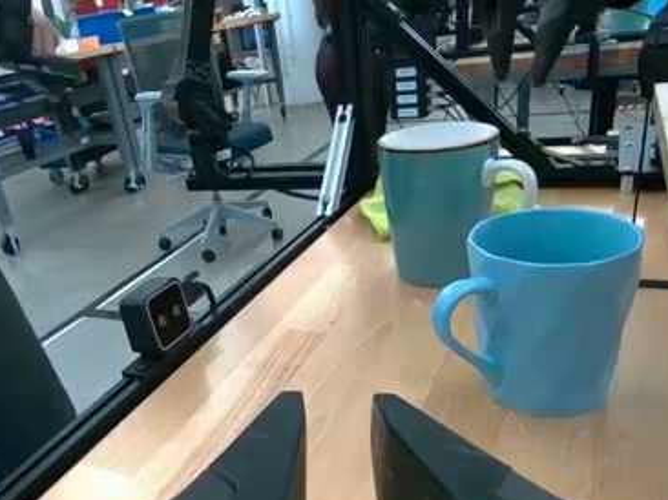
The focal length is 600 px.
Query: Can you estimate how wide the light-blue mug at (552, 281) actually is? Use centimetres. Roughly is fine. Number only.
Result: 9
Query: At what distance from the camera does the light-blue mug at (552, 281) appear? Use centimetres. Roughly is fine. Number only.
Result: 29
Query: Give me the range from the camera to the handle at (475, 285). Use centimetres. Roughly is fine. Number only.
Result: 32
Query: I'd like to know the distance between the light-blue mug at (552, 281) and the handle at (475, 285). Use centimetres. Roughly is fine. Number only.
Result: 4
